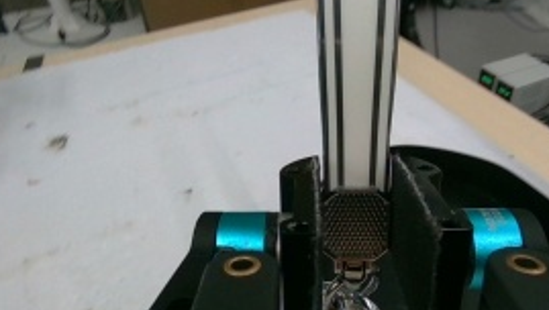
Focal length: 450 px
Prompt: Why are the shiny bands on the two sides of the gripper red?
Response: They aren't red; the shiny bands are bright blue-turquoise.

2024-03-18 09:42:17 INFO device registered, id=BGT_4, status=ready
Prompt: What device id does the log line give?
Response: BGT_4

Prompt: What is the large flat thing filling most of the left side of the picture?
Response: It is a table with a white top.

Prompt: Judging from the image, how far is point (227, 92) from point (92, 282) (centimetres)?
Response: 24.3

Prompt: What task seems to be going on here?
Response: The gripper seems to be holding or handling a long white strip with dark lines, though the exact task isn't clear.

